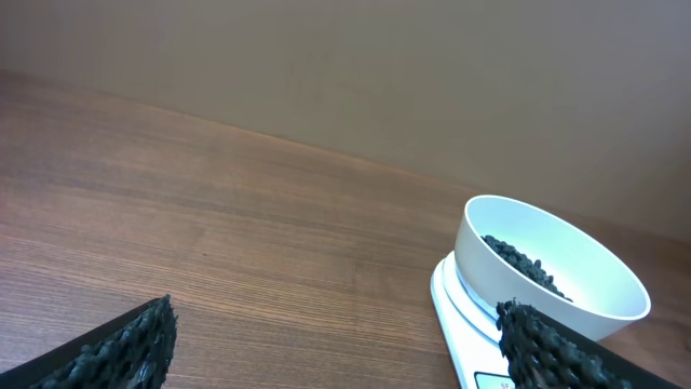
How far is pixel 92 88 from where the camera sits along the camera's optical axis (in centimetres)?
56.3

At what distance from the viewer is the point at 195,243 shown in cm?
34.0

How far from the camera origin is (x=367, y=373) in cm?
27.6

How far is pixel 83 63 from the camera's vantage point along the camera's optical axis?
54.2 centimetres

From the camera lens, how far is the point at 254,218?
1.312 feet

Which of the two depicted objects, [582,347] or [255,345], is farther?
[255,345]

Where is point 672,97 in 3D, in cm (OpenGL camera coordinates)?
(55.8, 16.8, -59.5)

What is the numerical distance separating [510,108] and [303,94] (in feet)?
1.157

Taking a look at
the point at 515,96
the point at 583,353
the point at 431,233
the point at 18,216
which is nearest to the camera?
the point at 583,353

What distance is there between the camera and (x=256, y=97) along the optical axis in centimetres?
57.9

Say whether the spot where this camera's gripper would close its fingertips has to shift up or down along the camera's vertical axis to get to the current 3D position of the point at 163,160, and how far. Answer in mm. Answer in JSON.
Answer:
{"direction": "up", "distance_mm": 79}

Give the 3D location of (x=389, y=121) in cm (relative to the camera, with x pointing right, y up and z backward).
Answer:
(7.3, 12.8, -60.6)

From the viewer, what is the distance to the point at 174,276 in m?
0.301

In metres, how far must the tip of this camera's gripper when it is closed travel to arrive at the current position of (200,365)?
0.198

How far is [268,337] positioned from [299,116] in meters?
0.406

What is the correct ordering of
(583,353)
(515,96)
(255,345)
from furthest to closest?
(515,96) → (255,345) → (583,353)

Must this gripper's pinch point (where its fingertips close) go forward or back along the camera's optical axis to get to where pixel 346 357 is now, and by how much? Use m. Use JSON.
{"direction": "forward", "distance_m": 0.187}

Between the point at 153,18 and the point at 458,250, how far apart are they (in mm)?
535

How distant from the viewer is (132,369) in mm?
79

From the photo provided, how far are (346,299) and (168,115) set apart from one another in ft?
1.410

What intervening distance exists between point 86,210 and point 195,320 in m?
0.170

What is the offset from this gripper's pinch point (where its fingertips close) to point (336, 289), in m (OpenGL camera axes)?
(-0.009, -0.058, -0.248)

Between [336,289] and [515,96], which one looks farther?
[515,96]

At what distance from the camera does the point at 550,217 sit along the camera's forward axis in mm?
389

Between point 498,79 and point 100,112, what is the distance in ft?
2.014

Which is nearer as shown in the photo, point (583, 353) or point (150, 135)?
point (583, 353)

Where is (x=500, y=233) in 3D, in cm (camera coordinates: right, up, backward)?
(17.6, -4.4, -40.0)
